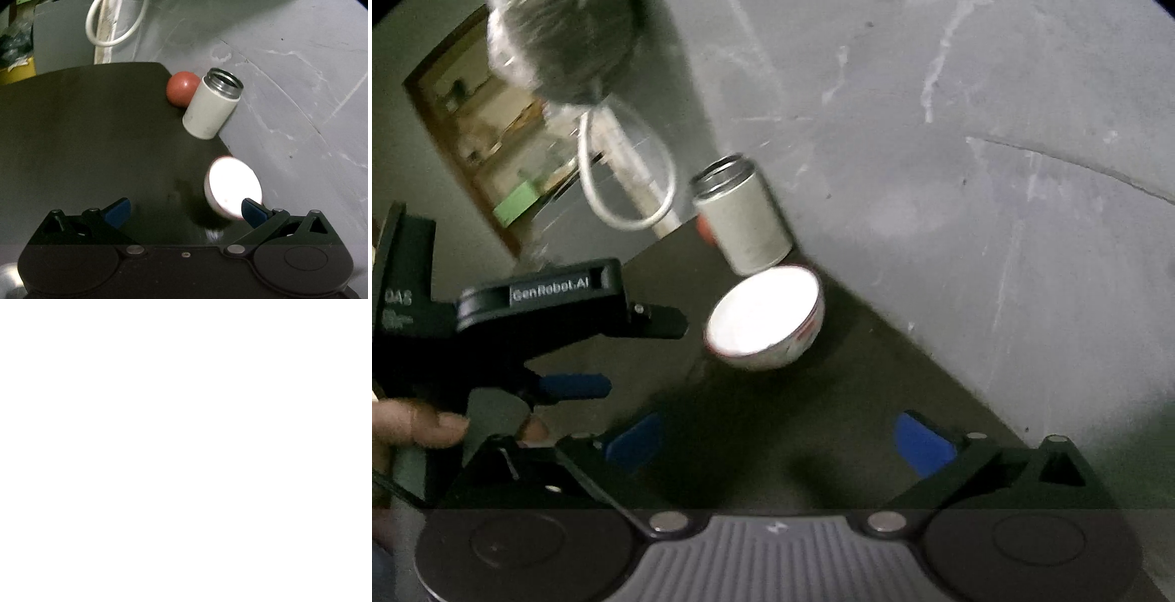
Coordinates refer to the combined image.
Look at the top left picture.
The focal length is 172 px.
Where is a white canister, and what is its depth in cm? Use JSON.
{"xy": [211, 106], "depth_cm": 24.0}
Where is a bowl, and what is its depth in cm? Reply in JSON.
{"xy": [232, 188], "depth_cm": 21.4}
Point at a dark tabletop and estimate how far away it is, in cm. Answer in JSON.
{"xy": [92, 138], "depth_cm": 21.6}
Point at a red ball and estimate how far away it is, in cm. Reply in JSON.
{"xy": [180, 89], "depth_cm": 27.6}
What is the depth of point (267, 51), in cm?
19.0
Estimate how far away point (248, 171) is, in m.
0.236
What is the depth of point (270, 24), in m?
0.167
